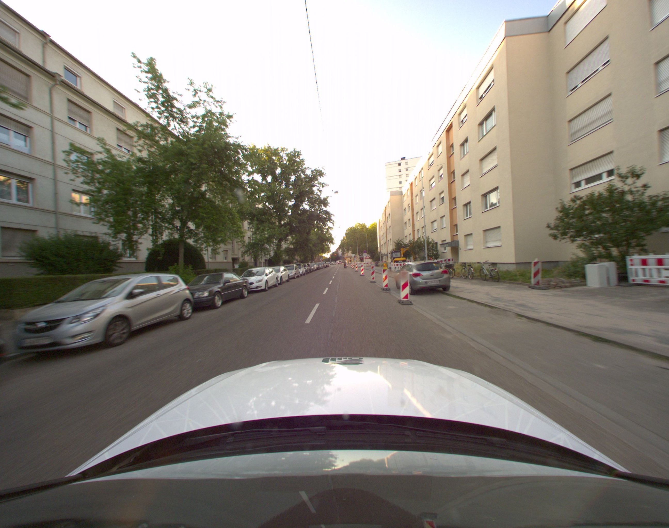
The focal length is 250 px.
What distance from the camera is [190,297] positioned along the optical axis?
765cm

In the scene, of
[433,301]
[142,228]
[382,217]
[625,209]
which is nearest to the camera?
[433,301]

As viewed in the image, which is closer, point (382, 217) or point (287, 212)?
point (287, 212)

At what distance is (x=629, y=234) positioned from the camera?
9.22 m

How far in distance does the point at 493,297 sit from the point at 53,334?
1141 cm

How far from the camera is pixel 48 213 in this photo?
15.4m

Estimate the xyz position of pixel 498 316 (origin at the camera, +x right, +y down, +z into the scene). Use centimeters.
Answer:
(405, 137, 636)

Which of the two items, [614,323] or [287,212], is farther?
[287,212]

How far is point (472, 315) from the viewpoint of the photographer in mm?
6641

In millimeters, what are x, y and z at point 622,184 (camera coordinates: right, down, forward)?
(13271, -3598, 11719)

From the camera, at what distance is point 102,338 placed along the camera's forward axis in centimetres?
486

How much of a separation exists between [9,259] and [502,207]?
29129 millimetres

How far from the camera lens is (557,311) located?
20.4 feet

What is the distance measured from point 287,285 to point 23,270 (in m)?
14.6

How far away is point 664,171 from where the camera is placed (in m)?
10.1

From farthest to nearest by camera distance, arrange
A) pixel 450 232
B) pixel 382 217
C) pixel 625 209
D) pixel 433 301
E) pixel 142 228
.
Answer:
pixel 382 217
pixel 450 232
pixel 142 228
pixel 625 209
pixel 433 301

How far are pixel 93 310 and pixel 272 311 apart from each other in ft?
13.6

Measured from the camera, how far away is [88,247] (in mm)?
12761

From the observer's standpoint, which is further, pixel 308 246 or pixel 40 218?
pixel 308 246

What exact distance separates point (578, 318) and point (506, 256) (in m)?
12.9

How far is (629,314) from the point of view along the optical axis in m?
5.56

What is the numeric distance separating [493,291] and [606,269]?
4.07 m

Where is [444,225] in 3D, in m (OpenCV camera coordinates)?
(12.17, -4.19, 29.02)
